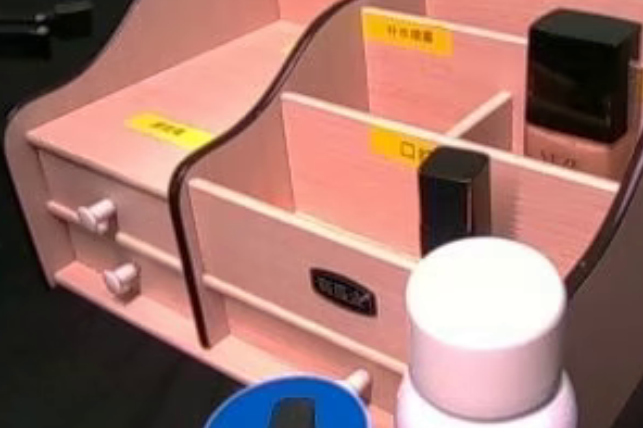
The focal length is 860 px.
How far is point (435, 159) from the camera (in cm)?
28.6
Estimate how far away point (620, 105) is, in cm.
31.7
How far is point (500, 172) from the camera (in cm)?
31.9
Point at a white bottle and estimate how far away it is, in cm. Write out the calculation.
Position in the image: (485, 403)
Edges: (395, 424), (575, 413)
Apparent span = √((575 − 395)² + (424 − 413)²) = 180 px
True span ≈ 4.1 cm
Depth = focal length × true span / apparent span = 860 × 4.1 / 180 = 19.6 cm
